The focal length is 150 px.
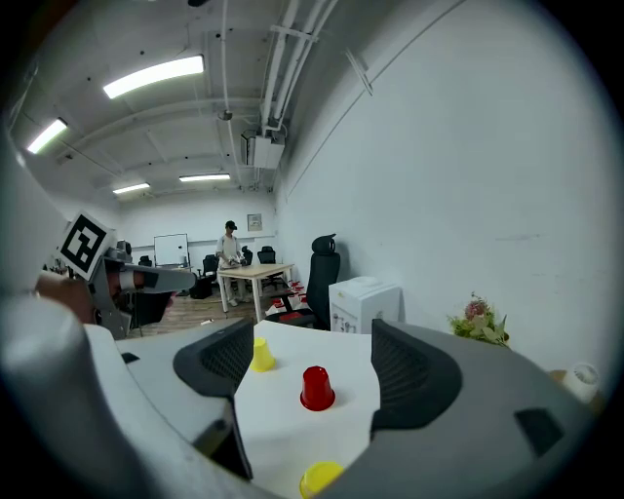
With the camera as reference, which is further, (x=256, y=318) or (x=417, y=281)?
(x=256, y=318)

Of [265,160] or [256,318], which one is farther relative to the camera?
[265,160]

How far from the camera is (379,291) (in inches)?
25.76

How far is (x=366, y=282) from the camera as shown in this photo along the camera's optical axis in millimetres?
767

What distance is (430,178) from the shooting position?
1.667 ft

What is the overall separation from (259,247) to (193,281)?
187.00 inches

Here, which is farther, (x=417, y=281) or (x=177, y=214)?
(x=177, y=214)

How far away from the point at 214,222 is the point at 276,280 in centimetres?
269.0

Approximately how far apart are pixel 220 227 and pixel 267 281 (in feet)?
7.403

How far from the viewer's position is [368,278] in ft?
2.726

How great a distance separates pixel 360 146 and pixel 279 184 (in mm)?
3291

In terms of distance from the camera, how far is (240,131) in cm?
227.0

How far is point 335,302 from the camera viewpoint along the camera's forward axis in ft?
2.617

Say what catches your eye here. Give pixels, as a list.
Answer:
- red cup [317,389]

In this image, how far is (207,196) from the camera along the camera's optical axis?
404.9 cm

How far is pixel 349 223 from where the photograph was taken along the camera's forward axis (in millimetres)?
1127

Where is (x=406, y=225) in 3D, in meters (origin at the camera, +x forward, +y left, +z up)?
(0.665, -0.482, 0.106)

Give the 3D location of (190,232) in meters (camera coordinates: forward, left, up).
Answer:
(3.854, 3.730, 0.444)
